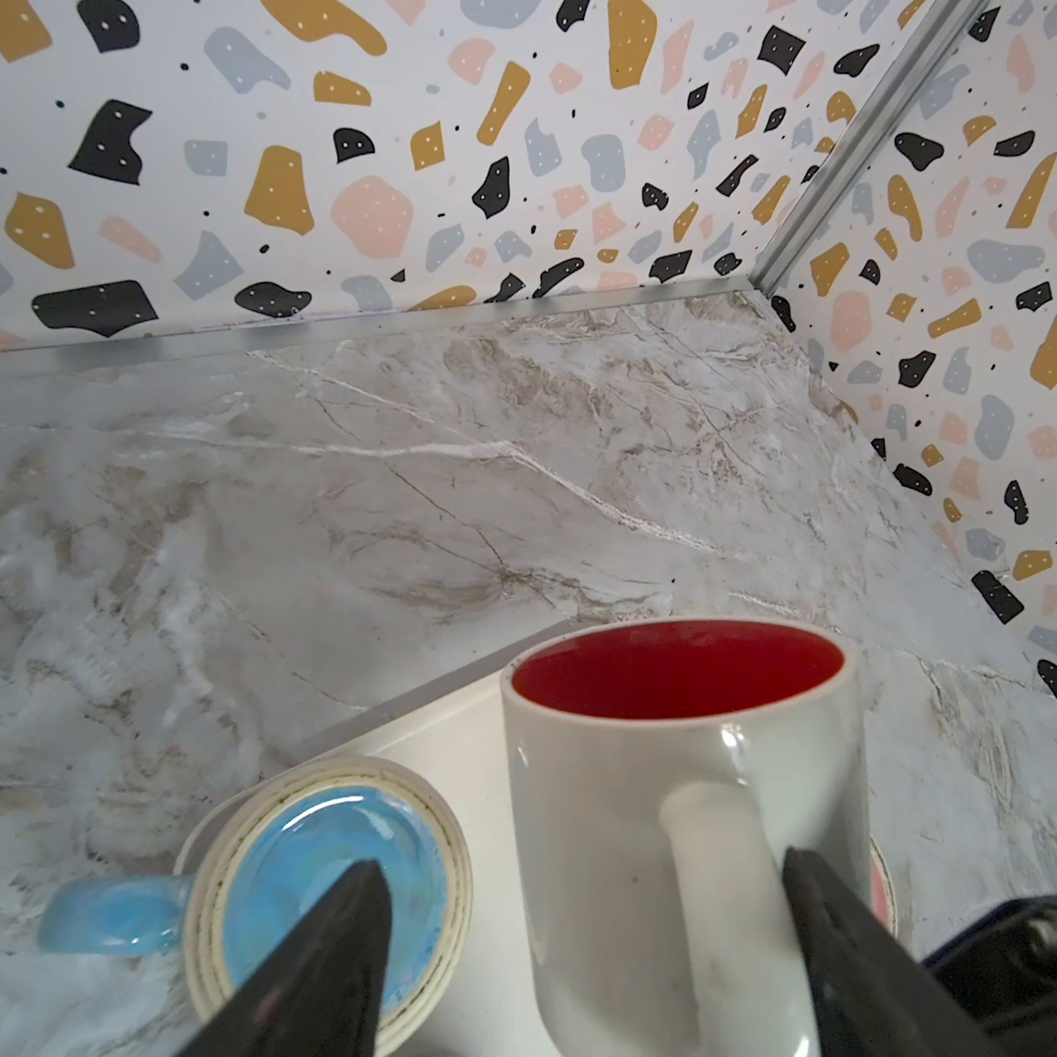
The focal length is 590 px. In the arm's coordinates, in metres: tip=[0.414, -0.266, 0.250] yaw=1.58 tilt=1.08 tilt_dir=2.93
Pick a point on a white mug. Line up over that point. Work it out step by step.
White mug: pixel (675, 758)
Spot straight below the gripper: (525, 900)
Gap right in the image ≈ 0.013 m
Gap up in the image ≈ 0.018 m
Image right, in the arm's axes = (cos(yaw), sin(yaw)) = (cos(1.58), sin(1.58)) = (-0.009, 1.000)
Image up, in the arm's axes = (-sin(yaw), cos(yaw)) = (-1.000, -0.009)
Move = gap right · image right + gap up · image up = 0.013 · (-0.009, 1.000) + 0.018 · (-1.000, -0.009) = (-0.018, 0.013) m
Goal = tip + move = (0.414, -0.266) + (-0.018, 0.013) = (0.396, -0.253) m
Length of the move = √((-0.018)² + 0.013²) = 0.022 m
Already lined up (within 0.02 m)? 0.022 ≥ 0.02, so no
